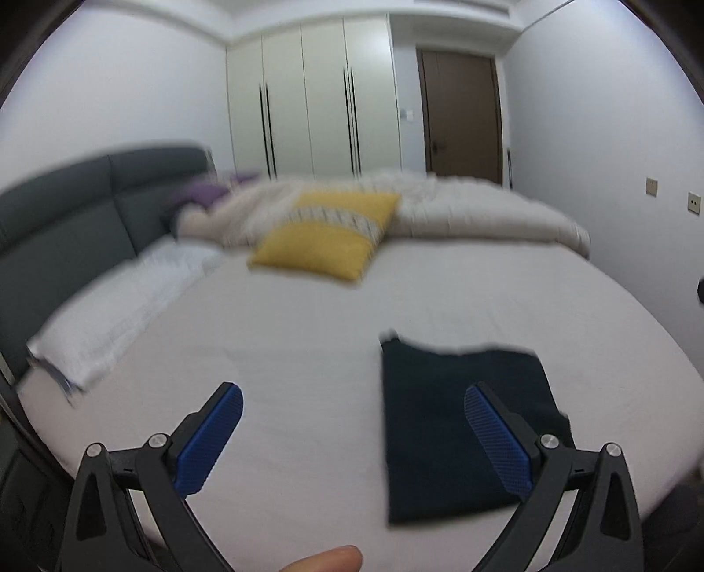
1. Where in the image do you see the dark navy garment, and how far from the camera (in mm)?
(443,430), 294 mm
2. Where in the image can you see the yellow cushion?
(326,233)
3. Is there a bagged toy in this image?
no
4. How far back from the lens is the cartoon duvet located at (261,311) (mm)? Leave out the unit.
no cartoon duvet visible
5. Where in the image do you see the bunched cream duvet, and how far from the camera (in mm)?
(462,207), 864 mm
